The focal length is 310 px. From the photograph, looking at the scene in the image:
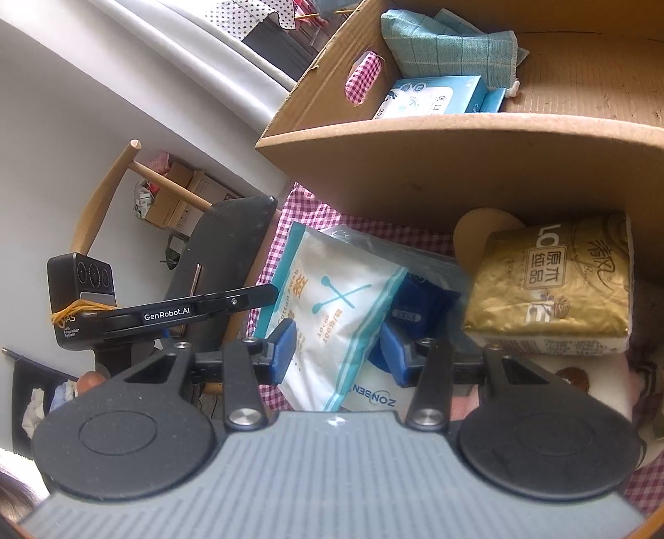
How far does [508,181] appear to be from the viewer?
0.462 feet

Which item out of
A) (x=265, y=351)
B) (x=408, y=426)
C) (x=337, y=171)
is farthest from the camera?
(x=337, y=171)

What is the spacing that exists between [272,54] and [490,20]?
140.2cm

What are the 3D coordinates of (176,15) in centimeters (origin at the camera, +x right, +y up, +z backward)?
(-63.8, 97.0, -83.0)

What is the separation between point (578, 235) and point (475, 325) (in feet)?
0.22

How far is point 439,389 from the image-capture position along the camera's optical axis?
0.07m

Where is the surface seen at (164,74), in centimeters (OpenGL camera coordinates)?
(-69.5, 74.7, -95.5)

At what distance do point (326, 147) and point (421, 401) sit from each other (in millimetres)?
169

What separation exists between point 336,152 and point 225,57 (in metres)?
1.21

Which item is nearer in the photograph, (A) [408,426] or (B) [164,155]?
(A) [408,426]

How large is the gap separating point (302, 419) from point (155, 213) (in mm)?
1518

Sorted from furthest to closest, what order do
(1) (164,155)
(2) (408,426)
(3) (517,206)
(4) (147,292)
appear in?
(4) (147,292), (1) (164,155), (3) (517,206), (2) (408,426)

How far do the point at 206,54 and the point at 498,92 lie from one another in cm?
120.3

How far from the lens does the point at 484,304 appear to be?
138mm

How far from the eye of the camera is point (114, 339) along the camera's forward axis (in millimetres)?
185

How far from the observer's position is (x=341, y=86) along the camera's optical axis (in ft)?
0.90

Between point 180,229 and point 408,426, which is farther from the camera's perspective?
point 180,229

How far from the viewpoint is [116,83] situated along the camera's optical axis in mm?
842

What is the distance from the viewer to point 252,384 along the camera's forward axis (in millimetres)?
76

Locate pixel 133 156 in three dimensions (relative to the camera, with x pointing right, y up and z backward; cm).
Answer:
(-52.0, 26.0, -64.2)

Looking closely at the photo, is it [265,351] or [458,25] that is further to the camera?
[458,25]

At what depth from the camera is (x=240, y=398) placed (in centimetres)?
6.9

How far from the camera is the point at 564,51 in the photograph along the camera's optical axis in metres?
0.21
